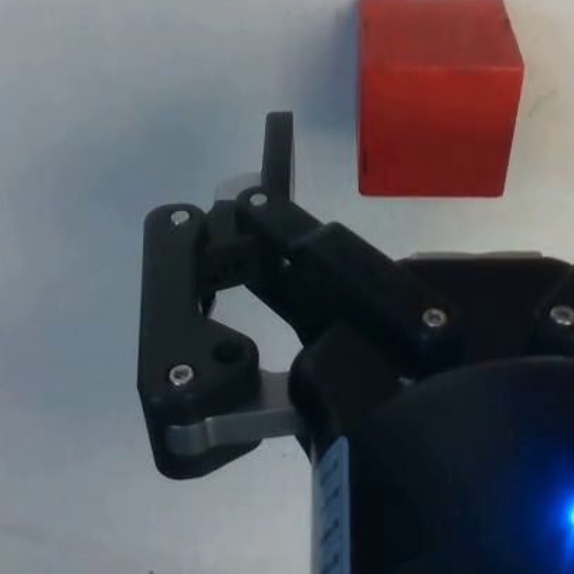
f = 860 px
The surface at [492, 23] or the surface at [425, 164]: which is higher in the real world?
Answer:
The surface at [425, 164].
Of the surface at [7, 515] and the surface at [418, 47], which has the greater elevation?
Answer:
The surface at [418, 47].
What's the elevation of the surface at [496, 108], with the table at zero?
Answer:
49 millimetres.
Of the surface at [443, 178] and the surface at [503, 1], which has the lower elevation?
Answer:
The surface at [503, 1].
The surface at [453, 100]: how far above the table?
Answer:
49 millimetres.
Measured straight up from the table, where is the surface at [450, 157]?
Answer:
49 millimetres.
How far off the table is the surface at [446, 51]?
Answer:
39 millimetres.
